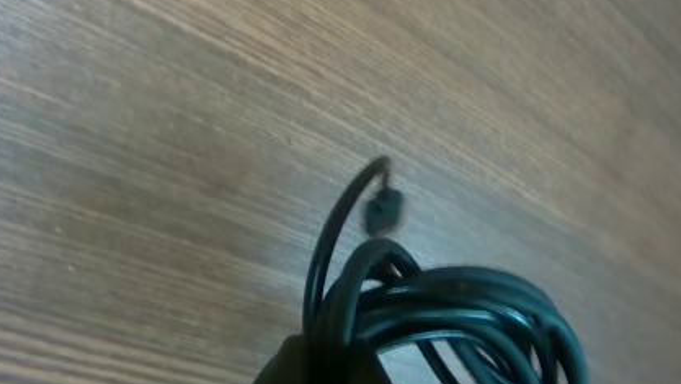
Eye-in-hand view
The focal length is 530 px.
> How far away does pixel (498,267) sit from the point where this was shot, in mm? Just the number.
306
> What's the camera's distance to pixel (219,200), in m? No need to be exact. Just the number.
0.22
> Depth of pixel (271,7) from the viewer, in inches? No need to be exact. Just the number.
9
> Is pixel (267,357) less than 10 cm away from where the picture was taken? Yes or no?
no
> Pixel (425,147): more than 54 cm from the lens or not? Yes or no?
no
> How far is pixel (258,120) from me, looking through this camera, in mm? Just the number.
228
